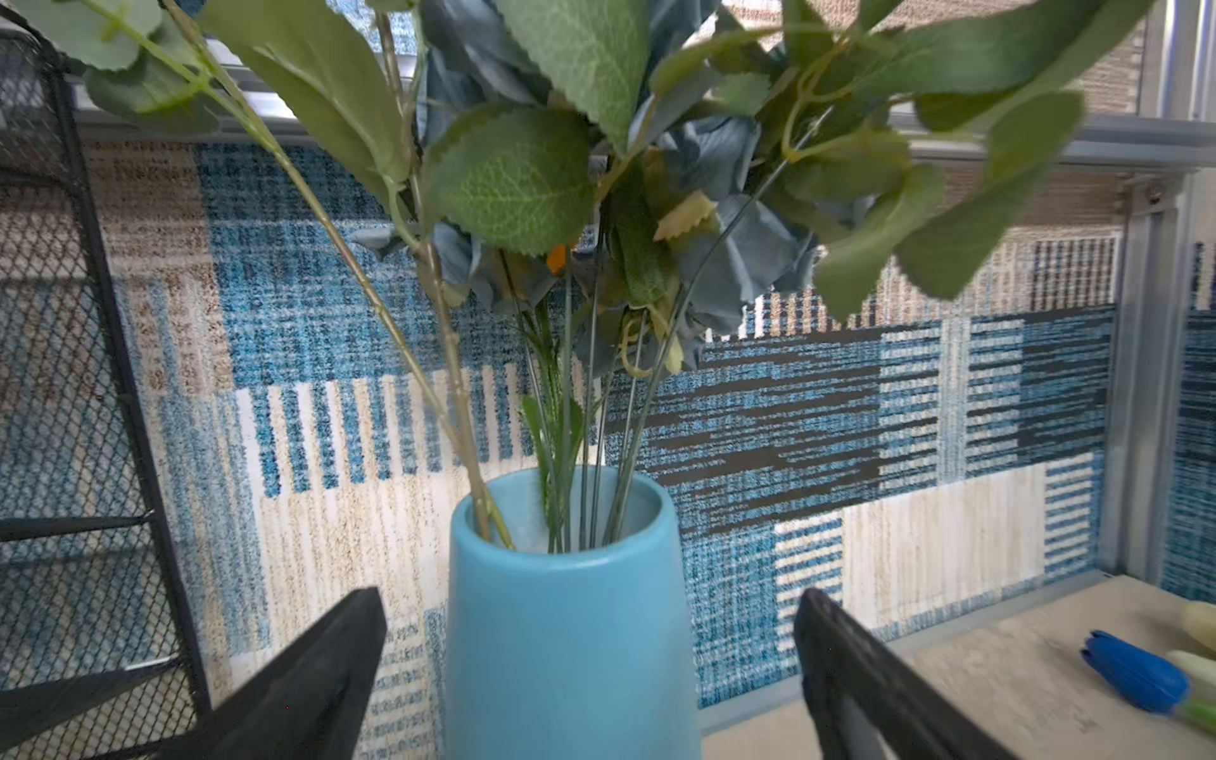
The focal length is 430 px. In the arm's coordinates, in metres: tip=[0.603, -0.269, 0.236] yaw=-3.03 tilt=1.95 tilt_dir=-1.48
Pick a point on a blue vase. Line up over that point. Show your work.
Blue vase: pixel (572, 671)
Spot straight below the gripper: (580, 613)
Gap right in the image: about -0.003 m
Gap up in the image: about 0.011 m (as if seen from straight overhead; perspective puts the point's pixel below the landing spot)
Image right, in the arm's axes = (cos(yaw), sin(yaw)) = (cos(-3.03), sin(-3.03)) = (-0.994, -0.111)
Image up, in the arm's axes = (-sin(yaw), cos(yaw)) = (0.111, -0.994)
Move = gap right * image right + gap up * image up = -0.003 * (-0.994, -0.111) + 0.011 * (0.111, -0.994) = (0.004, -0.011) m
New position = tip + move = (0.603, -0.269) + (0.004, -0.011) = (0.607, -0.280) m
Distance to move = sqrt(0.004^2 + (-0.011)^2) = 0.012 m
Lined up already (within 0.02 m)? 0.012 < 0.02, so yes
